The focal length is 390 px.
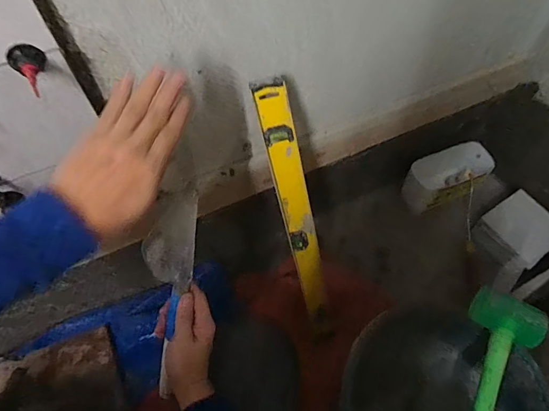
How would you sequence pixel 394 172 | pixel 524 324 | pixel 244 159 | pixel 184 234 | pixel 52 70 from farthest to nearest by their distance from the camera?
pixel 394 172, pixel 244 159, pixel 524 324, pixel 184 234, pixel 52 70

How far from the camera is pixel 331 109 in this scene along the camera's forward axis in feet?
2.348

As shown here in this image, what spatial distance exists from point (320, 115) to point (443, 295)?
621 mm

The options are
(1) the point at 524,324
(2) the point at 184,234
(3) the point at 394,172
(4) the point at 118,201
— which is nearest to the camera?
(4) the point at 118,201

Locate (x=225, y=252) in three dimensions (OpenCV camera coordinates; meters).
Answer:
(-0.126, 0.123, 1.016)

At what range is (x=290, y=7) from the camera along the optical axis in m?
0.509

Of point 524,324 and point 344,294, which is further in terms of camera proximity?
point 344,294

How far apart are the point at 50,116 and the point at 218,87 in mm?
214

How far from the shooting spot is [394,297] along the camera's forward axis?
3.282 ft

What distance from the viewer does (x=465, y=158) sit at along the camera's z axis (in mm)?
1061

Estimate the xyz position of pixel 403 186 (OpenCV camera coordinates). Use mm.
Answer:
(365, -55, 1072)

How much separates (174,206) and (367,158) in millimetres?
718

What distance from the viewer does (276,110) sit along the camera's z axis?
1.942ft

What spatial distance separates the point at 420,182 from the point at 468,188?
121 millimetres

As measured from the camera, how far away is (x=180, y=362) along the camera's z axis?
20.79 inches

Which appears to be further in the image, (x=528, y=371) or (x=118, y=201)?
(x=528, y=371)

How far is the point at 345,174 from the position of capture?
110.2 cm

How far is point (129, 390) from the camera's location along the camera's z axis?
2.850 ft

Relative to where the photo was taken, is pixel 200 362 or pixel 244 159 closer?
pixel 200 362

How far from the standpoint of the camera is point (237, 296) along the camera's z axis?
98.4cm

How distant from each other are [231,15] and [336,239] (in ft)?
2.367

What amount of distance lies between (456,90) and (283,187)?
47.0 centimetres

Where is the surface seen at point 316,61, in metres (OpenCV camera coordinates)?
(0.067, -0.227, 0.607)
